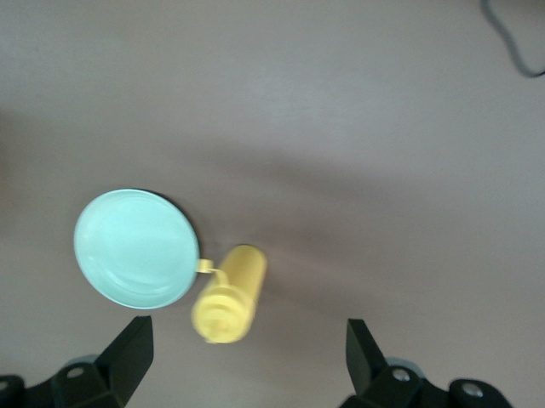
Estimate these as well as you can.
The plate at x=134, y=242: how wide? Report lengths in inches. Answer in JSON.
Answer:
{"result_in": 7.9}
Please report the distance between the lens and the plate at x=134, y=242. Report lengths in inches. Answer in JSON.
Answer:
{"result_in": 20.9}
